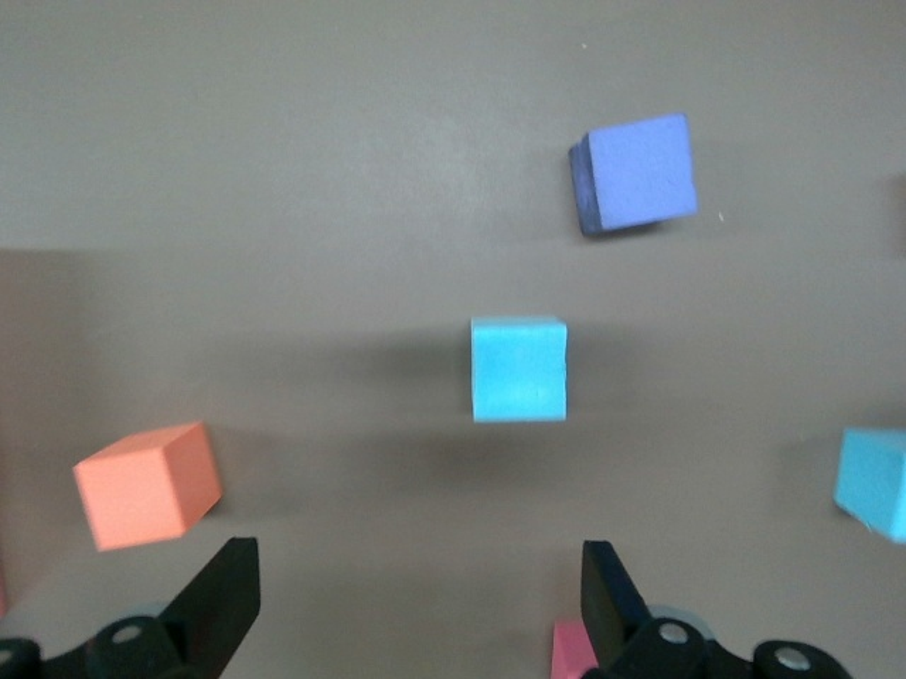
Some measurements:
the blue block seen at (633,180) horizontal side vs hand: right
the blue block seen at (633,180) z distance from camera: 33 cm
